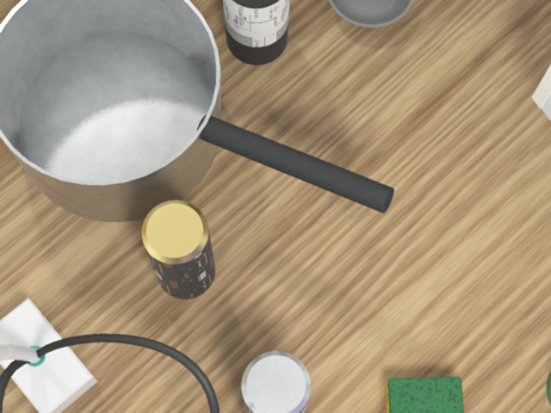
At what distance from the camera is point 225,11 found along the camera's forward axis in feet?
3.283

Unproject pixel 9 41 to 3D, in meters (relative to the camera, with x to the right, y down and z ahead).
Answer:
(-0.234, -0.145, 0.971)

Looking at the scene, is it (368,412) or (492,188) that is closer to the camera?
(368,412)

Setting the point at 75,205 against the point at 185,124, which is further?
the point at 185,124

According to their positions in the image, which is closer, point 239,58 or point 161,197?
point 161,197

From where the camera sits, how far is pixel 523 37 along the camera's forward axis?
107.5 centimetres

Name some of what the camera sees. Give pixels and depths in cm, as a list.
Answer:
- can (179, 249): 86.9 cm

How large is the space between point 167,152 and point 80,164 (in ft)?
0.267

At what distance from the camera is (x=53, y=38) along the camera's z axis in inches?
40.68

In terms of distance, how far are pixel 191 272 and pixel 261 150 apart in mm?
115

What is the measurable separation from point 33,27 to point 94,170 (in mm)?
141

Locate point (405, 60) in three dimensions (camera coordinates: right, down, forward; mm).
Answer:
(125, -141, 1066)

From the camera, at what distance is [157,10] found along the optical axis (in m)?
1.011

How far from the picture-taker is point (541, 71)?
3.491 feet

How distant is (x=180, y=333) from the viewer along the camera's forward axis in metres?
0.984

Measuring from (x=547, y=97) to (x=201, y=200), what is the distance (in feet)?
1.063

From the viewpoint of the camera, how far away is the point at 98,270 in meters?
1.001

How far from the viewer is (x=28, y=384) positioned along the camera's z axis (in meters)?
0.939
